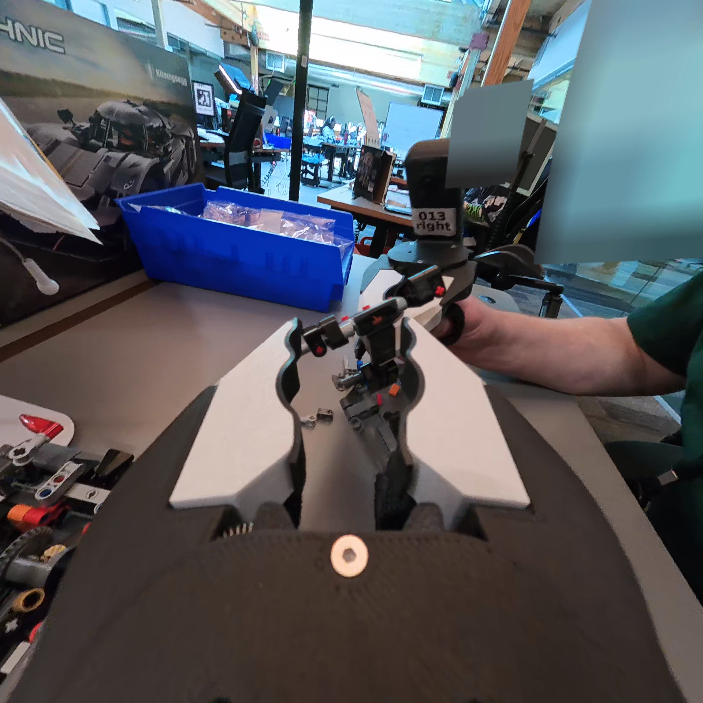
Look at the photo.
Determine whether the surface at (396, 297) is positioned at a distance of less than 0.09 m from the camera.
no
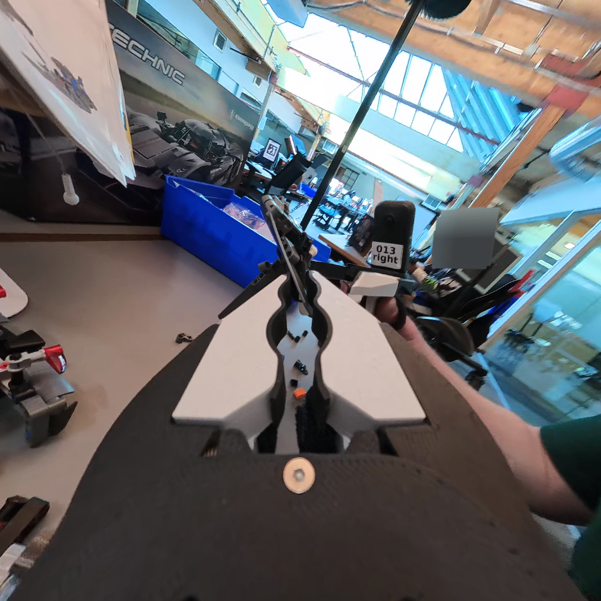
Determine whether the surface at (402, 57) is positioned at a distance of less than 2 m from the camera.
no
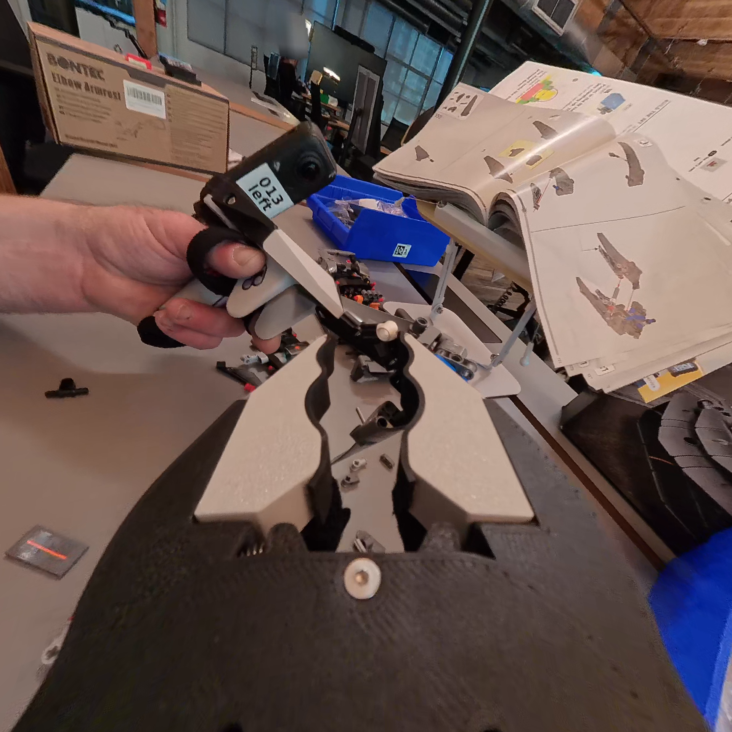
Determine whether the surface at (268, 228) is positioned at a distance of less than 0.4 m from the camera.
yes
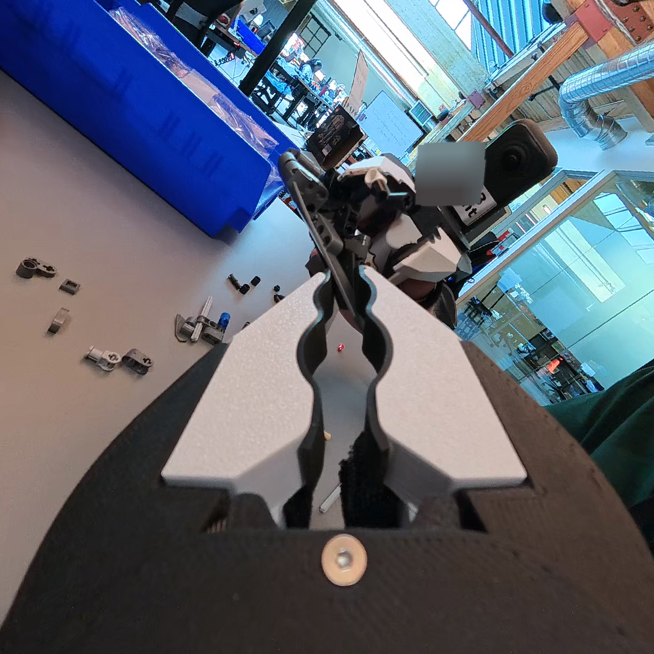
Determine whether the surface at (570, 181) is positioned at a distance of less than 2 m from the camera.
no
